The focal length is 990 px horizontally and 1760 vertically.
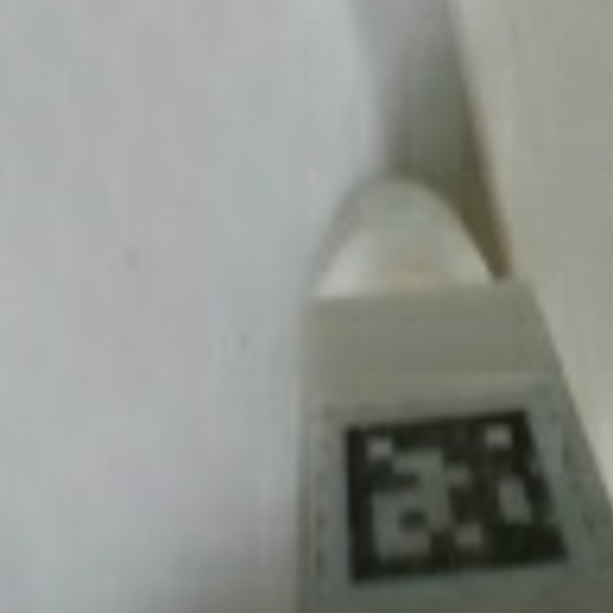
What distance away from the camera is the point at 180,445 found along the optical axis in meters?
0.171

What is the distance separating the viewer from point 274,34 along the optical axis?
16.4 cm

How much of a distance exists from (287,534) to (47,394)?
1.64 inches

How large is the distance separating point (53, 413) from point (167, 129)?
0.033 metres

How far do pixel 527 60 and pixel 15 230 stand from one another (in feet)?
0.280

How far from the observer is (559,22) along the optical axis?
136 mm

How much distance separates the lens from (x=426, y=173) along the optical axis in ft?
0.539

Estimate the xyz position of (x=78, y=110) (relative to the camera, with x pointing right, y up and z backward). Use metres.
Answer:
(-0.036, 0.018, -0.167)

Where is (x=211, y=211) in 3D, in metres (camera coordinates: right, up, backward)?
(-0.015, 0.009, -0.167)

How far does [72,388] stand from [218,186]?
1.21 inches

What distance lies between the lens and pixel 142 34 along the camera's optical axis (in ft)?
0.541

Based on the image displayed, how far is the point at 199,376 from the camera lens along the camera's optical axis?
6.69 inches

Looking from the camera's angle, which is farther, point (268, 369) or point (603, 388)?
point (268, 369)

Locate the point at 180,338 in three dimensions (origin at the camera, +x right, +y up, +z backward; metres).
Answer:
(-0.021, -0.003, -0.170)

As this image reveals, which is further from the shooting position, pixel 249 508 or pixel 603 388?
pixel 249 508

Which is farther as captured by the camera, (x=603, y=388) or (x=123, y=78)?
(x=123, y=78)

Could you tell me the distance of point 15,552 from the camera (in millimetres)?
175

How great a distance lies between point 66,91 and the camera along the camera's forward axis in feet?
0.546

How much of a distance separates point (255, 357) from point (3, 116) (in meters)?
0.046

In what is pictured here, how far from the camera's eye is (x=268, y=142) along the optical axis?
0.542ft
